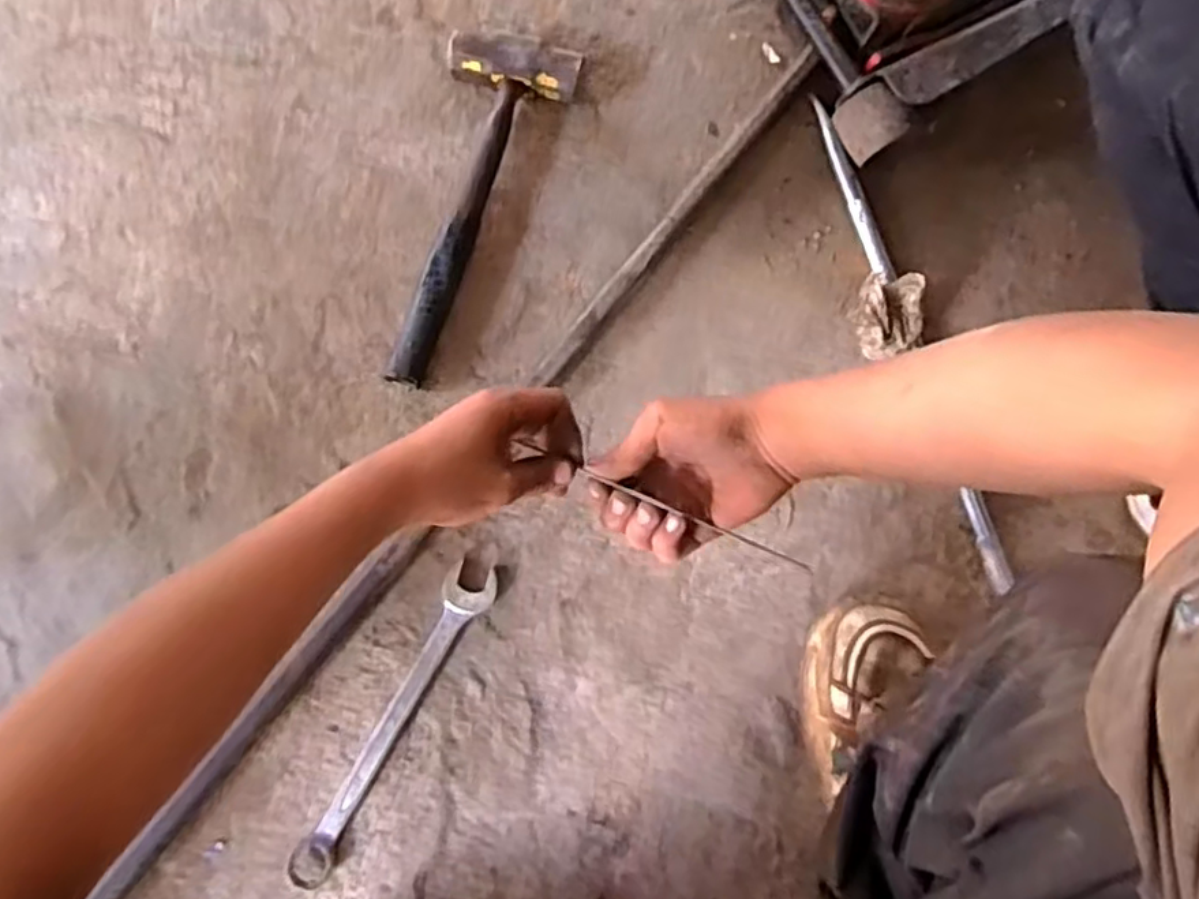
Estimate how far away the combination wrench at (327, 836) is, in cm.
59.8
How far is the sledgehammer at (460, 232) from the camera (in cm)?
65.8
